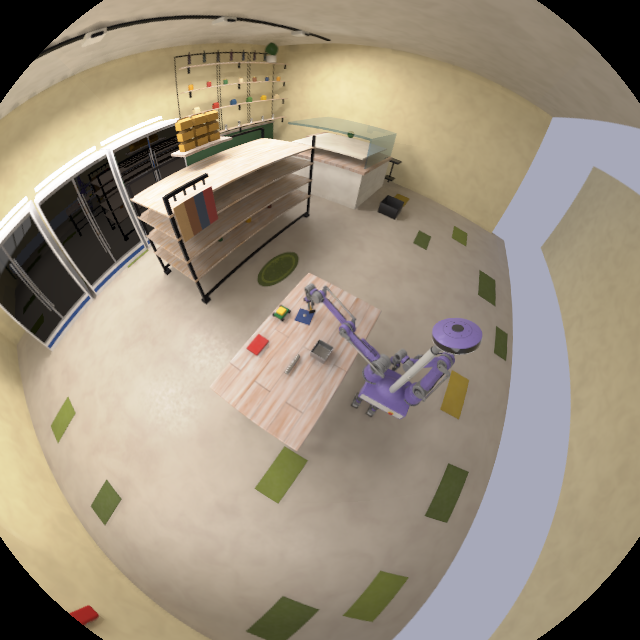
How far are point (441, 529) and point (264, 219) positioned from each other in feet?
15.624

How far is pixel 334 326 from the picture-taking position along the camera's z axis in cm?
194.6

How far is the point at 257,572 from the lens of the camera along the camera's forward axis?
1.267m

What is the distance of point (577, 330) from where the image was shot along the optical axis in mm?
2962

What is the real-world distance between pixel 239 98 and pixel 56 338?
23.854 ft

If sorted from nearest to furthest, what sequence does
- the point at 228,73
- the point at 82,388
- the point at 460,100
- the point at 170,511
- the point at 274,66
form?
1. the point at 170,511
2. the point at 82,388
3. the point at 460,100
4. the point at 228,73
5. the point at 274,66

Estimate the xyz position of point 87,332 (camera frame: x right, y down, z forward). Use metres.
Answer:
(-3.720, 0.200, 2.395)

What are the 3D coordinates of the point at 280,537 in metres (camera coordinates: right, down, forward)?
(-0.386, 2.124, 1.547)

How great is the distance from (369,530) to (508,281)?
5314mm

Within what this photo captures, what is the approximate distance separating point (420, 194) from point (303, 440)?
671.2 cm

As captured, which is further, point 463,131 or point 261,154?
point 463,131

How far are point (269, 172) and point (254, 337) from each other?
255.4 cm

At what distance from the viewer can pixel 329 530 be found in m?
1.633

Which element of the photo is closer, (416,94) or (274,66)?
(416,94)

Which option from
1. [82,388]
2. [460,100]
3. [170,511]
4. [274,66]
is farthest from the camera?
[274,66]

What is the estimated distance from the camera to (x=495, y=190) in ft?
13.632

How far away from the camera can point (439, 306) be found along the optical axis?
3.288 meters

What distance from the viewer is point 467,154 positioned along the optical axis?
3.948 metres

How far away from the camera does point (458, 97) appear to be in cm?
292.8

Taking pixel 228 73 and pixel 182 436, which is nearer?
pixel 182 436

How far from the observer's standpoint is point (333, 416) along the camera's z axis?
2.312m

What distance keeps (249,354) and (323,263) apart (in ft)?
7.164

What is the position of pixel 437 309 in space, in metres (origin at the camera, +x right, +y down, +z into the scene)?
(1.795, -0.160, 3.250)
